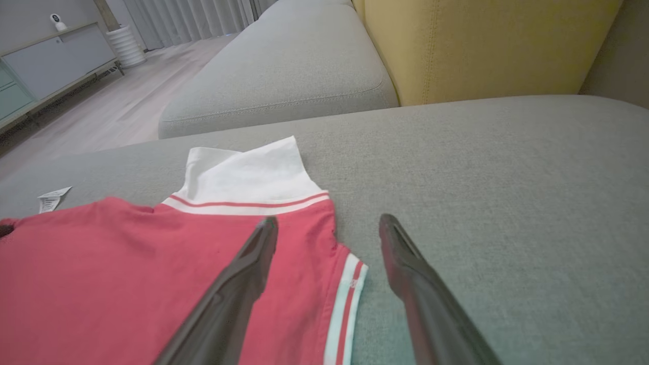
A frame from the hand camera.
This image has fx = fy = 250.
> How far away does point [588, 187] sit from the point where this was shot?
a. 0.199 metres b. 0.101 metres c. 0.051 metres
a
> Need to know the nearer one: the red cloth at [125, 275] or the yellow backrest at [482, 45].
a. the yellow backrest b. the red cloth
b
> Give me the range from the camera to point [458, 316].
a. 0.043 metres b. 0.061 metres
b
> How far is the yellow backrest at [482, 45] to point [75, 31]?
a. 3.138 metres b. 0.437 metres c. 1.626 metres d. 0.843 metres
a
